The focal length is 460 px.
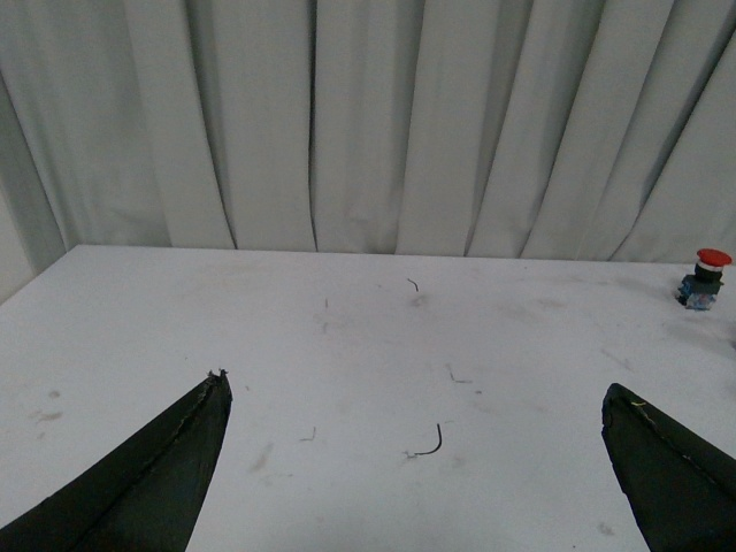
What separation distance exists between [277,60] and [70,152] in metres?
0.31

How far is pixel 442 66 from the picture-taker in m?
0.53

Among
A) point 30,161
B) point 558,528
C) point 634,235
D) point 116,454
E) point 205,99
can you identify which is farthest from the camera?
point 634,235

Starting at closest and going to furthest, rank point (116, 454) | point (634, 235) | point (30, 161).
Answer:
point (116, 454), point (30, 161), point (634, 235)

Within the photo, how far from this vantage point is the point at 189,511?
0.08 meters

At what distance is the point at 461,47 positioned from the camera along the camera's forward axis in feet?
1.70

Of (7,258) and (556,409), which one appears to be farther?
(7,258)

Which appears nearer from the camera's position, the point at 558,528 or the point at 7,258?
the point at 558,528

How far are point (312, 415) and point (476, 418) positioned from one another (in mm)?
154

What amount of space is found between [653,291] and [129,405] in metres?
0.67

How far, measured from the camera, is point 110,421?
1.349 feet

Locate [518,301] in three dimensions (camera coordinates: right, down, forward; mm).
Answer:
(198, 26, 606)

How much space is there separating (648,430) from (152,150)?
0.64 m

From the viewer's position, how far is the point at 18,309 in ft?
1.81

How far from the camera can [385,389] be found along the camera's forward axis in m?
0.46

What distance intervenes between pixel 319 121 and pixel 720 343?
0.56 m

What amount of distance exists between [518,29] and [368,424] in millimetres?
462

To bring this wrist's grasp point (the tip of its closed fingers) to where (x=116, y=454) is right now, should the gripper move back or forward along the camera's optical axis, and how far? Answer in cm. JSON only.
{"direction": "back", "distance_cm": 2.9}

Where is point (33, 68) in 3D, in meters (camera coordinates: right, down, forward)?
(-0.398, -0.255, 0.541)

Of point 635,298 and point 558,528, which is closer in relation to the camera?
point 558,528

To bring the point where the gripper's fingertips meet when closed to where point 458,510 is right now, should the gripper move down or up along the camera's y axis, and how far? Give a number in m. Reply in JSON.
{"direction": "down", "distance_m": 0.154}

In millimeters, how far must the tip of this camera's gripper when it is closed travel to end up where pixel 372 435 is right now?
327

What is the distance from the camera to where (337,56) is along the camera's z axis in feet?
1.72

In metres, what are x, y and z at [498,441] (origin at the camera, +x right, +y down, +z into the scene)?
(0.116, 0.142, 0.407)

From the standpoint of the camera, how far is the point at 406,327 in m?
0.55

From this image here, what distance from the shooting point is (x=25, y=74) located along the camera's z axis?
21.43 inches

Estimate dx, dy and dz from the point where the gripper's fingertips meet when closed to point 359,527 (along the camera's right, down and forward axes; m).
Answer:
(-0.016, 0.159, 0.233)
